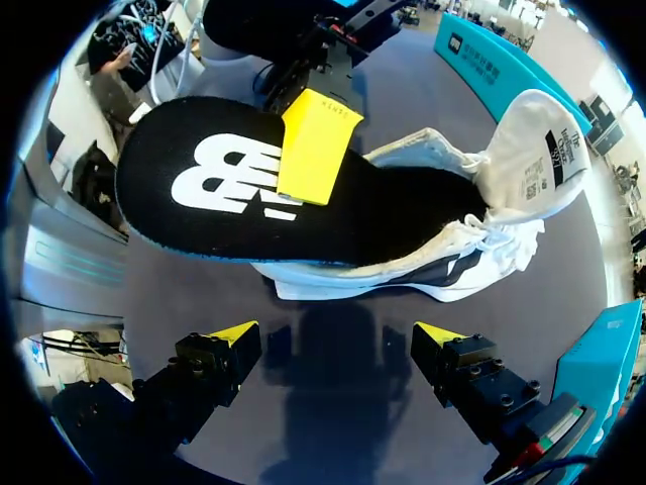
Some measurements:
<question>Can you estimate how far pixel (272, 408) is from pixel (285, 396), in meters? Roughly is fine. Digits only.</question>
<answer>0.02</answer>
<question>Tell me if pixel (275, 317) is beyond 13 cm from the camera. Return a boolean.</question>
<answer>true</answer>
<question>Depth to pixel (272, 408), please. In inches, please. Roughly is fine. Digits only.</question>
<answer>6</answer>
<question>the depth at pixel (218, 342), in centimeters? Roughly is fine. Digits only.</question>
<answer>7</answer>
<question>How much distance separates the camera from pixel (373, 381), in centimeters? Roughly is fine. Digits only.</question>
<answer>17</answer>
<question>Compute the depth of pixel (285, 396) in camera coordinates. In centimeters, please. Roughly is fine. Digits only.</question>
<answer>16</answer>
